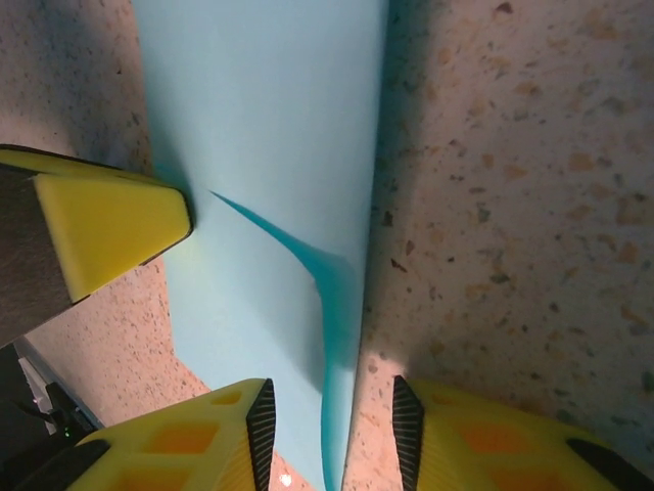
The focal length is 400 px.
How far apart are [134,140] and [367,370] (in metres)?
0.115

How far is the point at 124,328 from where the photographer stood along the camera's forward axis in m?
0.223

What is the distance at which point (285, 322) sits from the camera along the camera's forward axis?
0.381 feet

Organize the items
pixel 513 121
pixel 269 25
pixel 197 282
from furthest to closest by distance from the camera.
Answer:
pixel 197 282 → pixel 269 25 → pixel 513 121

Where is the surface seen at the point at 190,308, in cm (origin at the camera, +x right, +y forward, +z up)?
(-5.4, 15.6, -2.3)

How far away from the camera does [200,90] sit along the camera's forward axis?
0.108 m

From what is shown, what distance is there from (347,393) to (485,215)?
62 millimetres

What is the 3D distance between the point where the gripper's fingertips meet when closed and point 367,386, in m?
0.014

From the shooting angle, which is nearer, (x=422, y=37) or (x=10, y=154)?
(x=422, y=37)

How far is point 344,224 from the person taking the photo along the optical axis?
0.291 ft

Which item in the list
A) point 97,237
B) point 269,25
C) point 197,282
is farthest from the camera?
point 197,282

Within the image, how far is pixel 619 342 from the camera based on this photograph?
62 millimetres

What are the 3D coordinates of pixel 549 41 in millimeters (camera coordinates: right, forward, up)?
(31, 55, 29)

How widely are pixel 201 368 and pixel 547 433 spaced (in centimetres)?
13.9

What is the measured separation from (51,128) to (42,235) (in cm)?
12.8

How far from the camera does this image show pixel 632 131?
2.07 inches

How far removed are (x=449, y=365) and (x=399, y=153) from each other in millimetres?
45

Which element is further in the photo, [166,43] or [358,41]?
[166,43]

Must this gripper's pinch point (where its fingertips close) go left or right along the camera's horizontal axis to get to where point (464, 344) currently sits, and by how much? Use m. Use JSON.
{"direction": "right", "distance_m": 0.026}

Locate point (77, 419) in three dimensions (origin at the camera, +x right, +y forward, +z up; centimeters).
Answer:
(-25.6, 40.3, -17.3)

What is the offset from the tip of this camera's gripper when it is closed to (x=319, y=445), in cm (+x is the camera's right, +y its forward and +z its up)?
(-0.4, 3.3, -2.7)

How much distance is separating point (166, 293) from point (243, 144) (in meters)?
0.093

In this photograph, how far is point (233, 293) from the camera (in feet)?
0.428

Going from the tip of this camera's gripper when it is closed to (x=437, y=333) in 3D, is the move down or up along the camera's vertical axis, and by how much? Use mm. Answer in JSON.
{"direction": "up", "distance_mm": 17}

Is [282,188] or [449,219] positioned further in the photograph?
[282,188]

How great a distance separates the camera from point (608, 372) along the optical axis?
6.4 centimetres

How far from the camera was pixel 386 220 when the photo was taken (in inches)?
3.27
